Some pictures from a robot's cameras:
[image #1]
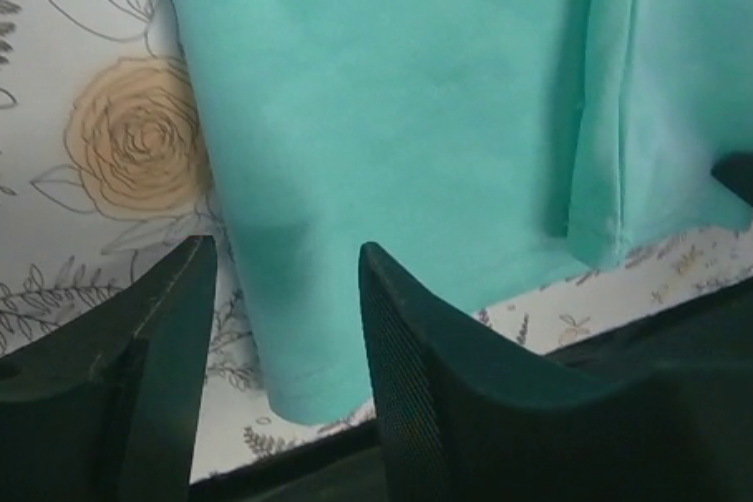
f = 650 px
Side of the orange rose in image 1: left.
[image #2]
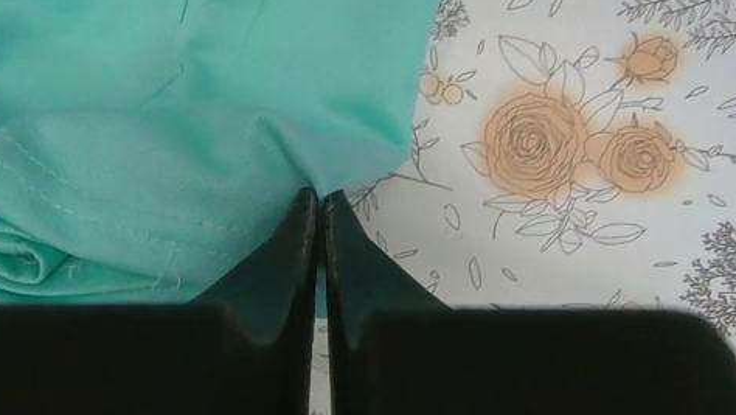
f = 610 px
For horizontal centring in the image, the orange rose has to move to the left.
